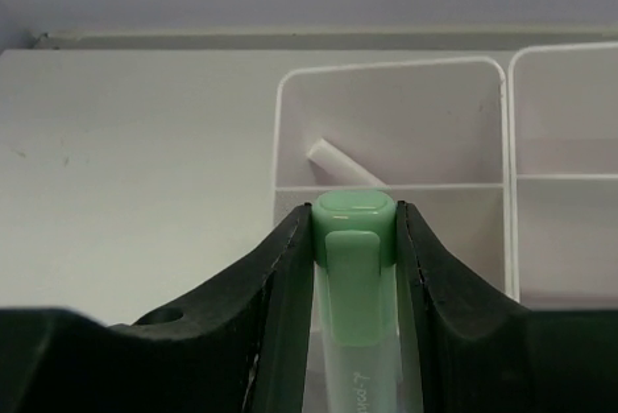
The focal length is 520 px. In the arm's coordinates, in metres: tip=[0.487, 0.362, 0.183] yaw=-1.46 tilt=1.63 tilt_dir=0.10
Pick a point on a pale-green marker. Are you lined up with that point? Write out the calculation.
Pale-green marker: pixel (352, 221)
Where the gripper would land if lowered vertically: (355, 218)
Error right in the picture ≈ 0.002 m
Error up in the picture ≈ -0.009 m
Picture right, in the arm's axes = (cos(yaw), sin(yaw)) = (cos(-1.46), sin(-1.46)) = (0.111, -0.994)
Picture up, in the arm's axes = (-sin(yaw), cos(yaw)) = (0.994, 0.111)
Move = error right × picture right + error up × picture up = 0.002 × (0.111, -0.994) + (-0.009) × (0.994, 0.111) = (-0.009, -0.003) m
New position = tip + move = (0.487, 0.362) + (-0.009, -0.003) = (0.478, 0.359) m
Distance to move = √((-0.009)² + (-0.003)²) = 0.009 m
Lined up (within 0.02 m)? 0.009 < 0.02, so yes
